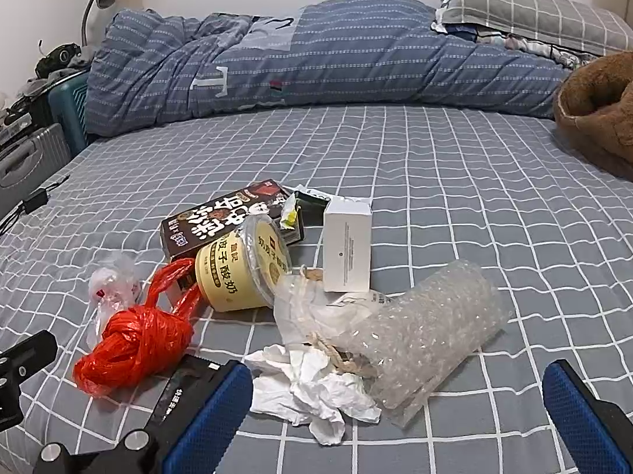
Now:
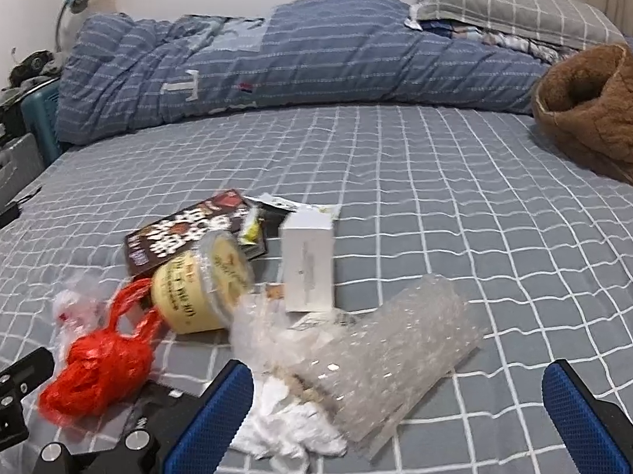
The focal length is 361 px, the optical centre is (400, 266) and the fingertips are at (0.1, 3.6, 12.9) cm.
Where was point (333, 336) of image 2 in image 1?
[371, 311]
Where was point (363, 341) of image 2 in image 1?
[400, 315]
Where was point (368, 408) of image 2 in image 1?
[404, 376]
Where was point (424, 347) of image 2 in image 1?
[455, 323]
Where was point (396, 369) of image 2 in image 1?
[430, 342]
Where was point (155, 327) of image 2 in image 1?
[193, 304]
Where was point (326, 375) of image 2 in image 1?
[367, 343]
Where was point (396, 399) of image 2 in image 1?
[429, 370]
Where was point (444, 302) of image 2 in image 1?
[473, 285]
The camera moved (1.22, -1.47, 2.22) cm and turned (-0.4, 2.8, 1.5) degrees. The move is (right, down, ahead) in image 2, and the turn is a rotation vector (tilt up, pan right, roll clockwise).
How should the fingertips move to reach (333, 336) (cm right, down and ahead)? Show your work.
Match in image 1: (371, 311)
Lens distortion: small
With the camera's turn undone = (371, 311) rotated by (0.4, -2.8, -1.5) degrees = (354, 310)
Parallax in y = 310 - 336 = -26 px
Pixels from centre = 310 - 266 = 44 px
Depth = (focal length · move down - pixels from centre · move ahead) / parallax = (361 · (-1.47) - 44 · 2.22) / (-26) = (-530.67 - 97.68) / (-26) = -628.35 / (-26) = 24.2 cm
Right of the camera ≈ -4.6 cm
Down from the camera ≈ 4.8 cm
From the fingertips = (right, down, depth) - fingertips = (-4.6, 4.8, 24.2) - (0.1, 3.6, 12.9) = (-4.7, 1.2, 11.3) cm
Would the fingertips close on that exact spot? no
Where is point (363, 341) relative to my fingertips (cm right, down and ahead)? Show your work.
Match in image 1: (400, 315)
Lens distortion: small
With the camera's turn undone = (400, 315) rotated by (0.4, -2.8, -1.5) degrees = (384, 313)
Parallax in y = 313 - 341 = -28 px
Pixels from centre = 313 - 266 = 47 px
Depth = (focal length · move down - pixels from centre · move ahead) / parallax = (361 · (-1.47) - 47 · 2.22) / (-28) = (-530.67 - 104.34) / (-28) = -635.01 / (-28) = 22.7 cm
Right of the camera = (x - centre x) · depth / focal length = (363 - 400) · 22.7 / 361 = -2.3 cm
Down from the camera = (y - centre y) · depth / focal length = (341 - 266) · 22.7 / 361 = 4.7 cm
From the fingertips = (right, down, depth) - fingertips = (-2.3, 4.7, 22.7) - (0.1, 3.6, 12.9) = (-2.4, 1.1, 9.8) cm
Would the fingertips close on that exact spot? no
